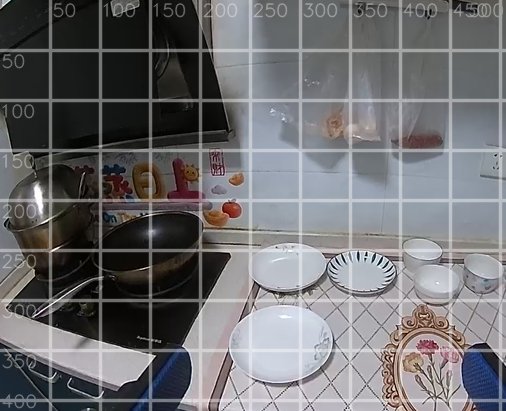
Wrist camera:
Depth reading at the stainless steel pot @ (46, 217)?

82.5 centimeters.

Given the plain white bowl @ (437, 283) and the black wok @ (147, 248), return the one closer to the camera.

The plain white bowl.

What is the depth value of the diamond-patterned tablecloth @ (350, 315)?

69.7 centimeters.

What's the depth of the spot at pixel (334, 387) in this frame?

52.8 centimeters.

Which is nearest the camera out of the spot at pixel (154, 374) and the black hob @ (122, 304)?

The spot at pixel (154, 374).

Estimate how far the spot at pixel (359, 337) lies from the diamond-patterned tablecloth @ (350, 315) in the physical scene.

7.3 centimeters.

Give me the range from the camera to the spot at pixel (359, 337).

63.0 centimeters.

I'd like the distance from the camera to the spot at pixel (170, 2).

55.7 centimeters.

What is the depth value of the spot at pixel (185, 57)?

68.2 centimeters.

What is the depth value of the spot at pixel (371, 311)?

69.4 centimeters.

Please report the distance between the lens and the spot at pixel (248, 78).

81.9 centimeters.

